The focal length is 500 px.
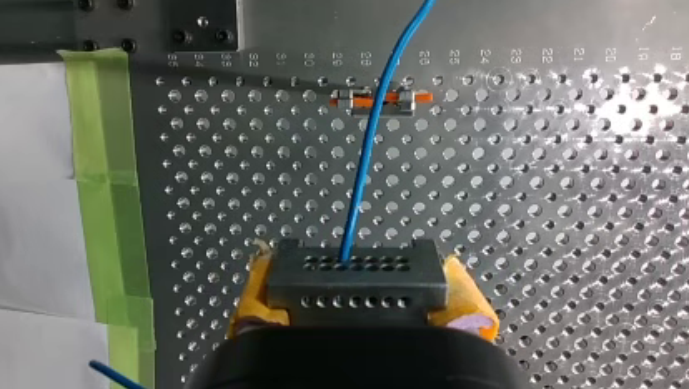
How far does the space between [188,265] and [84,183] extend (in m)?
0.10

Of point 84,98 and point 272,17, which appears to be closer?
point 272,17

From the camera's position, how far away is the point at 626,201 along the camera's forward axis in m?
0.35

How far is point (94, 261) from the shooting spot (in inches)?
15.98

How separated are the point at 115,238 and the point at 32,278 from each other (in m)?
0.09

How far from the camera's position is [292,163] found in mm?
370

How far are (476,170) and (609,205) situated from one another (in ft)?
0.31

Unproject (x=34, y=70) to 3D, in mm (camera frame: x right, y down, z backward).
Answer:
(-233, -93, -381)

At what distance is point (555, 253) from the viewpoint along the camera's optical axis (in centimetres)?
35.9

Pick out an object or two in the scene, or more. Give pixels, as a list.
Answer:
- grey connector block (355,271)
- cable (368,160)

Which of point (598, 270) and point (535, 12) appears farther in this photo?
point (598, 270)

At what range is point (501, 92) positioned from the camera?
1.121 ft

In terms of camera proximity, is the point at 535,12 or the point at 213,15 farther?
the point at 213,15

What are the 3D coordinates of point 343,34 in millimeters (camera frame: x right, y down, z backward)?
(-1, -110, -347)

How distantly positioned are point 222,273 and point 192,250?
3.0 centimetres

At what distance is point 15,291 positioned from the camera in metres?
0.42

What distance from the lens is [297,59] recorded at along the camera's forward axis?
0.35 meters

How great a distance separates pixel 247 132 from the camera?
36.9 centimetres
